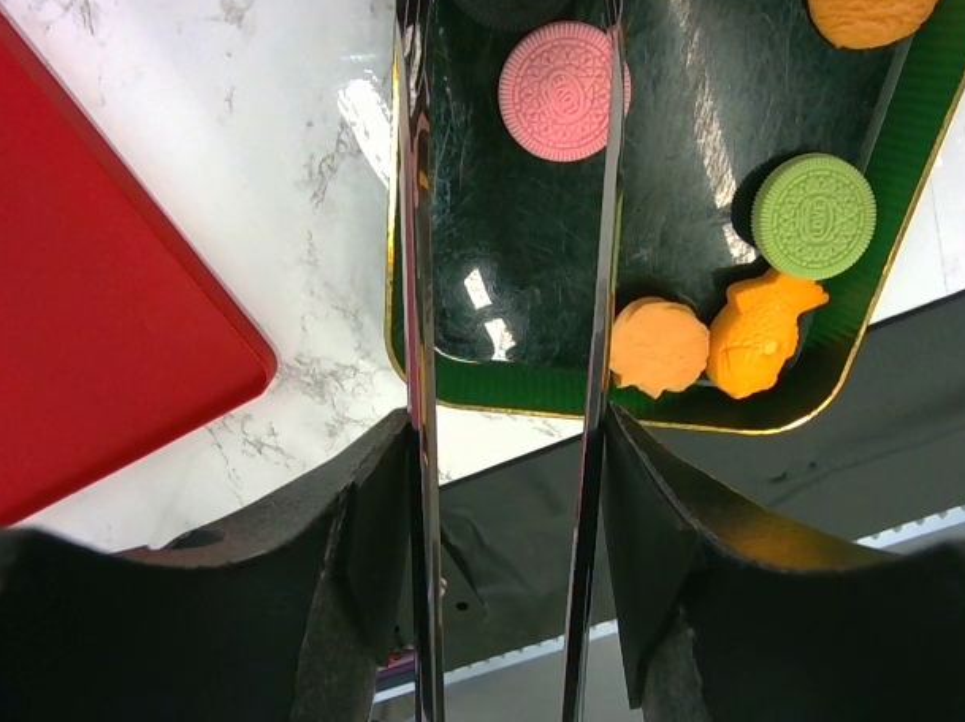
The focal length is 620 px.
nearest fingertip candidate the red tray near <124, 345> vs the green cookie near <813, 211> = green cookie
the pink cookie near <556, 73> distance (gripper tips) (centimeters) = 12.3
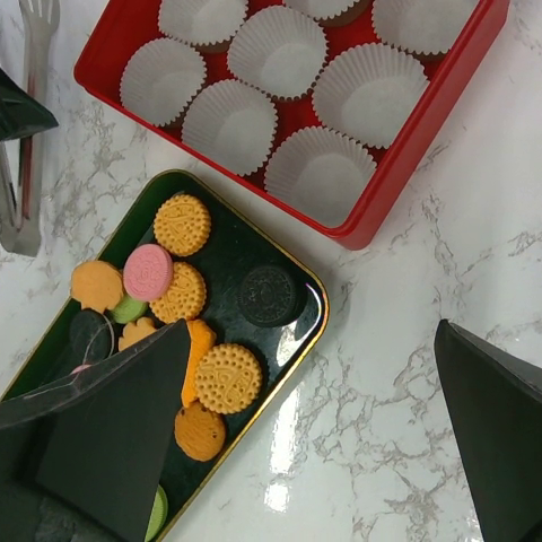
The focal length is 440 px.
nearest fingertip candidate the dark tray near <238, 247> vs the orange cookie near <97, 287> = dark tray
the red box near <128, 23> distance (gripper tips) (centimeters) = 31.8
